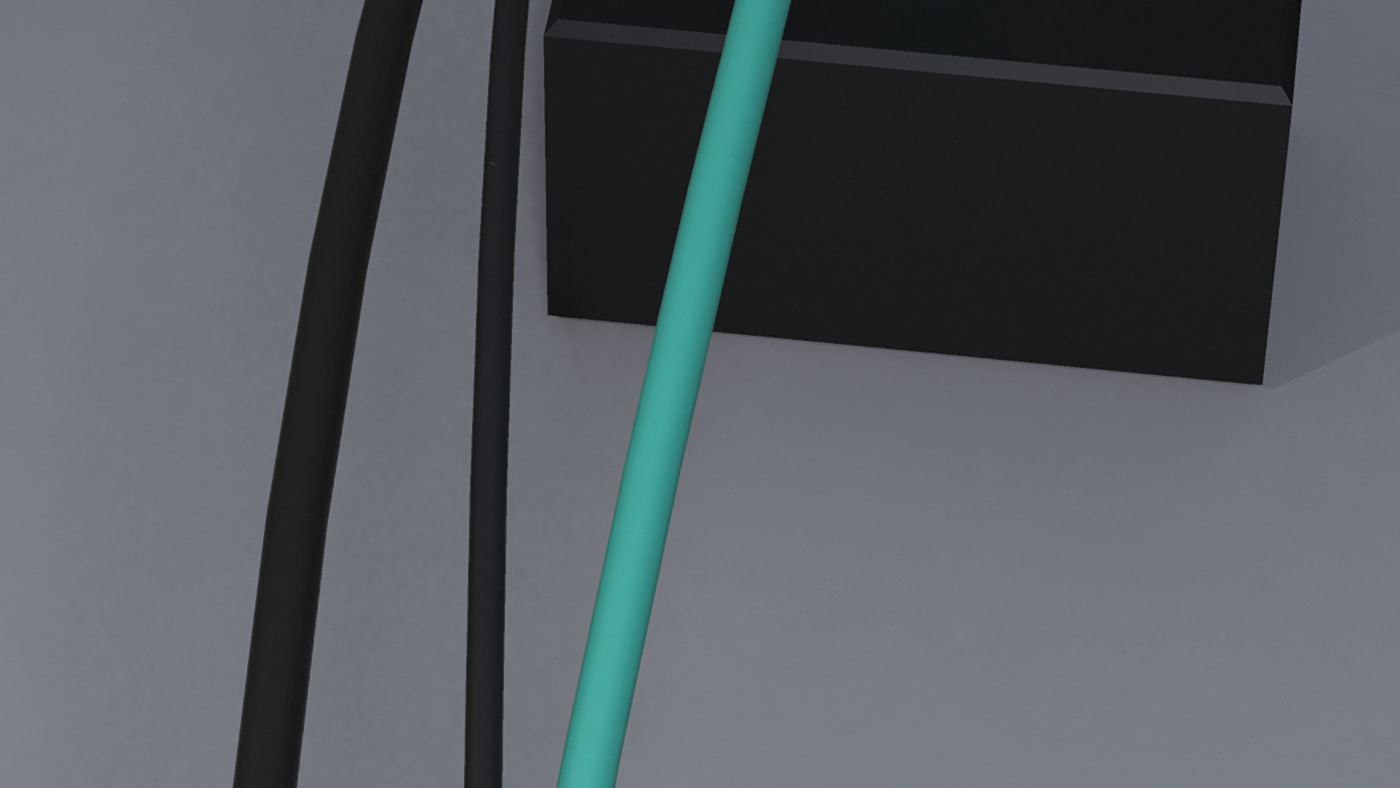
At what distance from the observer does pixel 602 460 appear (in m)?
0.885

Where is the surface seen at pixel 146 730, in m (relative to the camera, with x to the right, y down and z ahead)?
(-0.083, 0.051, 0.843)

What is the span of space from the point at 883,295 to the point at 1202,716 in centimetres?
9.2

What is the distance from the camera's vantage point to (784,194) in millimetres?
882

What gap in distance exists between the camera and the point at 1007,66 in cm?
85.9

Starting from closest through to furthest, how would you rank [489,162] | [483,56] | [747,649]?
[489,162] < [747,649] < [483,56]

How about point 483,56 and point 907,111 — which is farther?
point 483,56

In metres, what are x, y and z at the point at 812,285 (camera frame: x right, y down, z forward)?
(0.018, -0.017, 0.894)

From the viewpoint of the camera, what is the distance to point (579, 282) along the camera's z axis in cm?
90.1

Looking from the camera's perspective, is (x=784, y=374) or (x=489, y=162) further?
(x=784, y=374)

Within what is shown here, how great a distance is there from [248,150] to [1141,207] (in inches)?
6.24

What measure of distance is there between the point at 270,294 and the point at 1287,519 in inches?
6.67

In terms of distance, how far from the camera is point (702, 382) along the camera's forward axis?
2.948 feet

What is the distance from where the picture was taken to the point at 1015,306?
89.2 centimetres

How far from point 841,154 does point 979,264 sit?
0.030 metres

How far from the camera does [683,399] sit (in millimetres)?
575

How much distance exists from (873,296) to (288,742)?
34.5cm

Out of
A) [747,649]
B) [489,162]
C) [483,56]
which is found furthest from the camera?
[483,56]

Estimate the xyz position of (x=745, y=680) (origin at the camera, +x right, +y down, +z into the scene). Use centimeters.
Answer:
(0.7, 4.3, 85.1)

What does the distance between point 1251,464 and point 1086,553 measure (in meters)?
0.034

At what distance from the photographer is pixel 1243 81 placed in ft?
2.809

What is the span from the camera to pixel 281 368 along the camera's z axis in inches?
35.43
